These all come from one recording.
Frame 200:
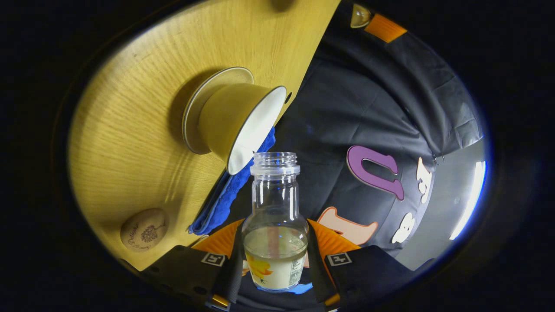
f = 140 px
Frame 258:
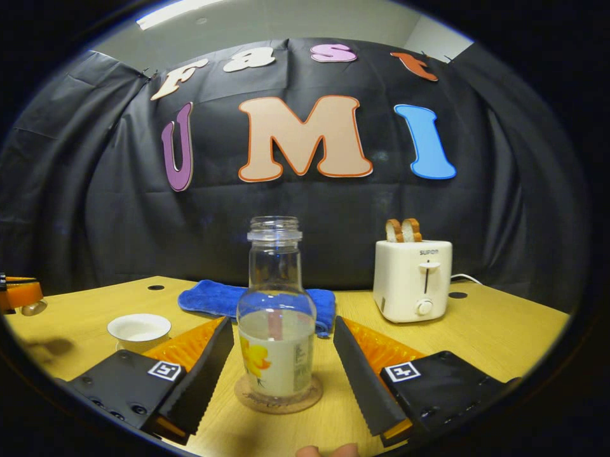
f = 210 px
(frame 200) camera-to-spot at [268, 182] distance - 10.8 centimeters.
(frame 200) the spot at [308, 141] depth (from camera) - 59.3 centimeters.
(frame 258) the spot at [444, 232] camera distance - 52.7 centimeters.
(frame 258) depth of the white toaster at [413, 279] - 32.0 centimeters.
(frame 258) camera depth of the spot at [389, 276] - 35.8 centimeters.
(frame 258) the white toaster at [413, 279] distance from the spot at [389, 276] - 5.1 centimeters.
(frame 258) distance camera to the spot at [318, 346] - 29.1 centimeters.
